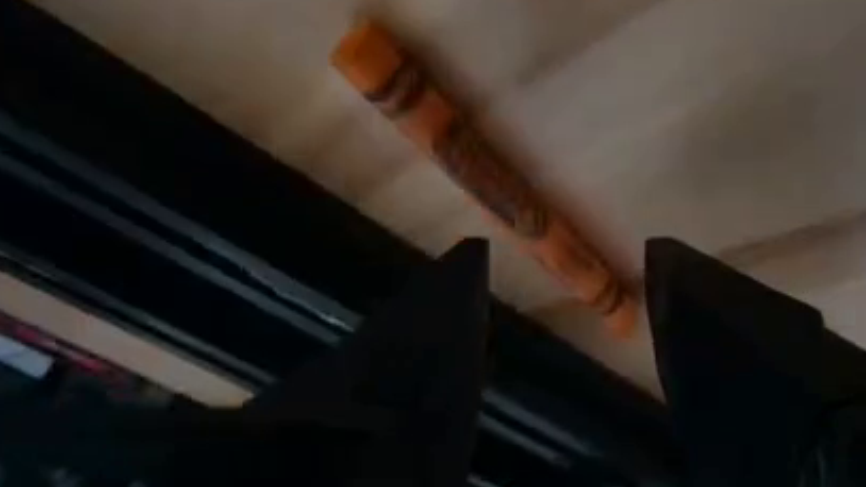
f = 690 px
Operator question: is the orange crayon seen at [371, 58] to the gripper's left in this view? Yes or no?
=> Yes.
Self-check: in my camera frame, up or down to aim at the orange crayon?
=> up
